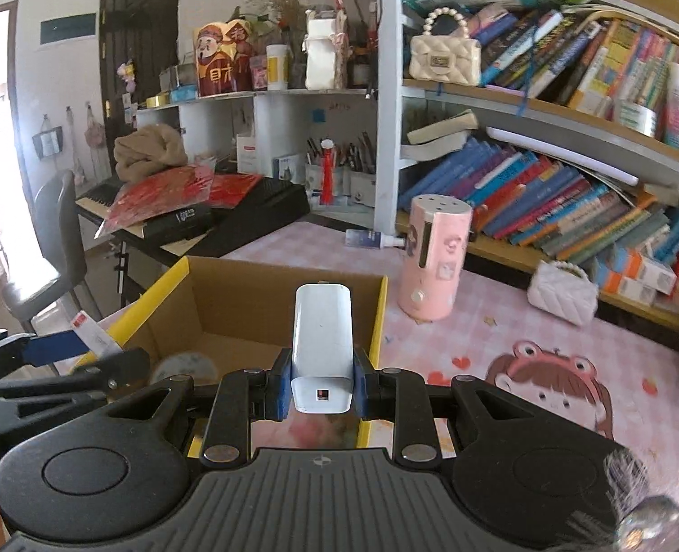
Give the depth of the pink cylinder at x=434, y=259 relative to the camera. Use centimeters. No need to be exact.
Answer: 42
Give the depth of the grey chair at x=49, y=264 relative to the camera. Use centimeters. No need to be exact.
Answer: 119
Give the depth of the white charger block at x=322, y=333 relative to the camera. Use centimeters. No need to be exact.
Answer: 13
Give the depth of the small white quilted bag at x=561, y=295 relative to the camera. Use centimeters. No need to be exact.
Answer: 45
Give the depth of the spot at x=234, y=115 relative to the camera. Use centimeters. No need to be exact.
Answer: 115
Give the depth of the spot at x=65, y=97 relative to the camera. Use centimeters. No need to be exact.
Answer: 152
